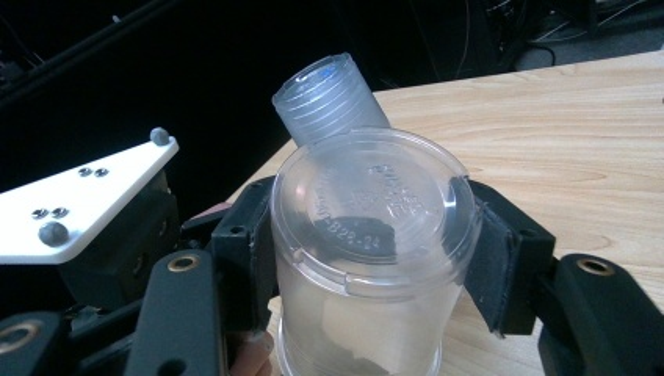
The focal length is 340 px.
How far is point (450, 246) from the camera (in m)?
0.075
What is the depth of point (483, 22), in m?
1.375
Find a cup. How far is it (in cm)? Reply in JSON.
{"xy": [375, 212], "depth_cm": 8.2}
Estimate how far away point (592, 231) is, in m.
0.236
